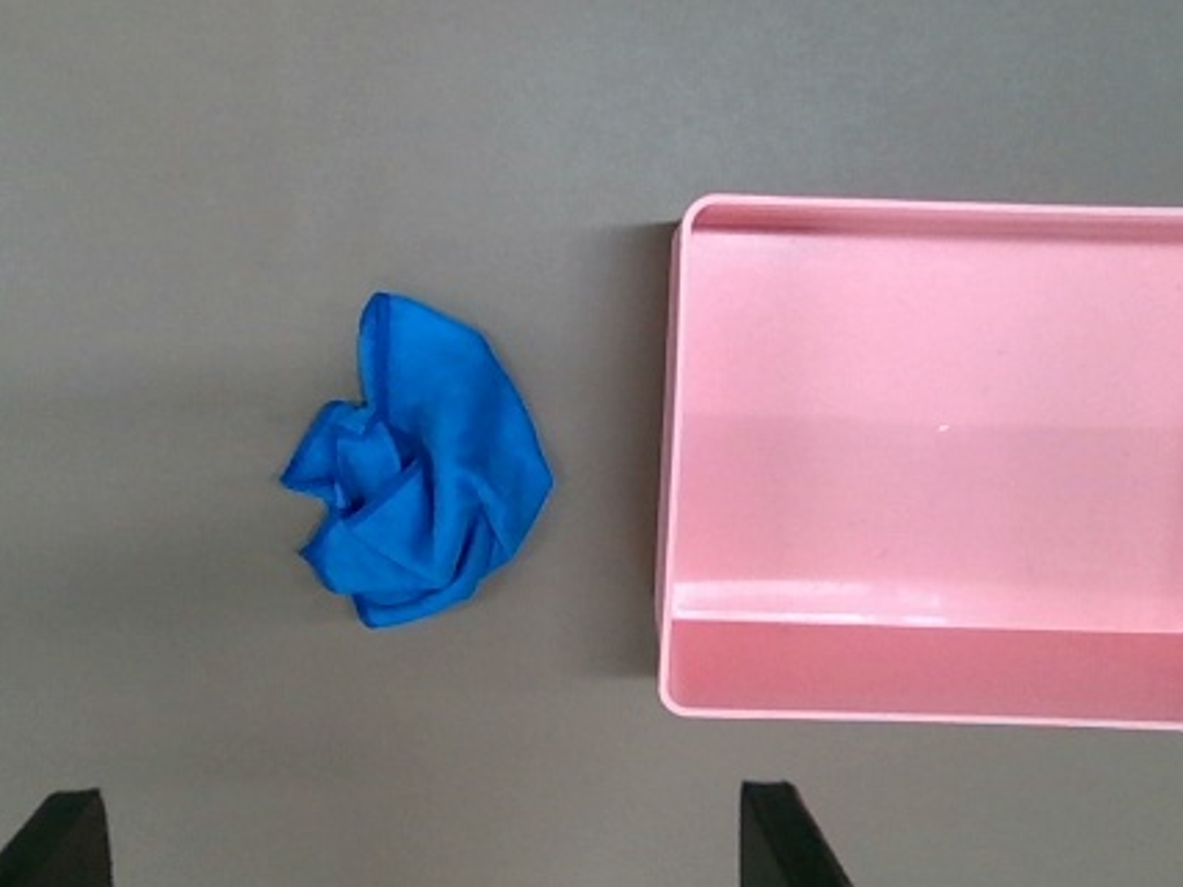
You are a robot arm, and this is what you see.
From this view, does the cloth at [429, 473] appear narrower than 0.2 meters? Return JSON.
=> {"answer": true}
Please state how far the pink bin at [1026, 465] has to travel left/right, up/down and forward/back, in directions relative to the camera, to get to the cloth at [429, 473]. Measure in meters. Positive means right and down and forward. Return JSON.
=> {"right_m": -0.324, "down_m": 0.003, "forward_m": -0.020}
